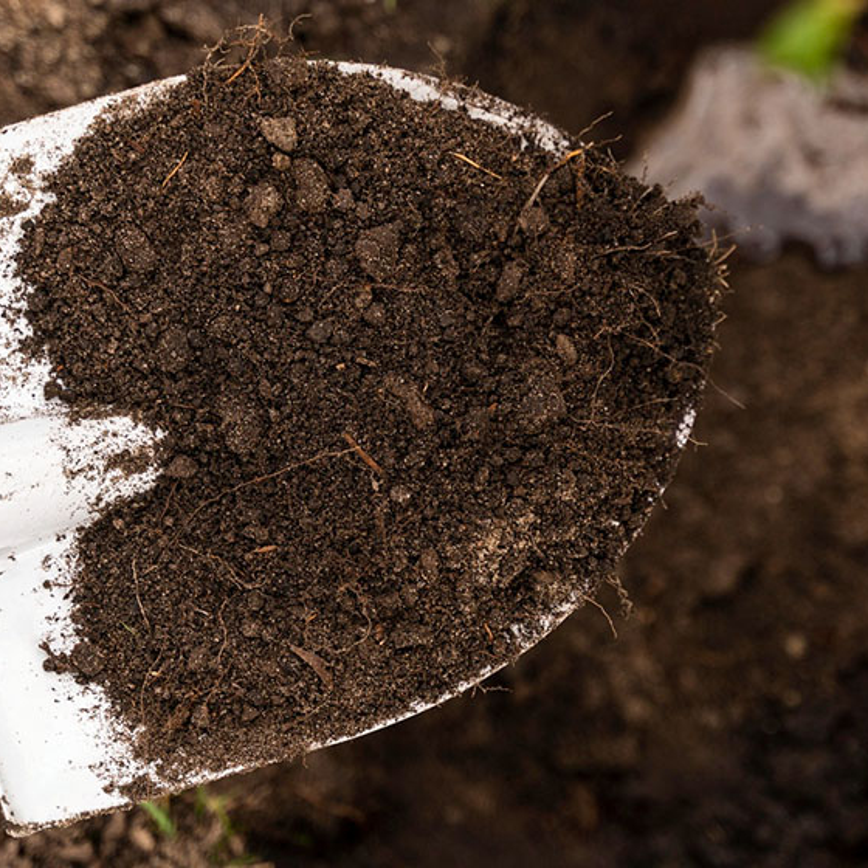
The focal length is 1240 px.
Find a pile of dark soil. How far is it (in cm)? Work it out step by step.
Pixel: (349, 394)
Edge pixels: (149, 757), (501, 132)
Span in the image = √((501 − 149)² + (757 − 132)²) = 717 px
Real span ≈ 20.8 cm
Distance = focal length × real span / span in the image = 1240 × 20.8 / 717 = 36.0 cm
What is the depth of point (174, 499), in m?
0.362
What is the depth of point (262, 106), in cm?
36.0
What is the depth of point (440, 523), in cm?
36.1
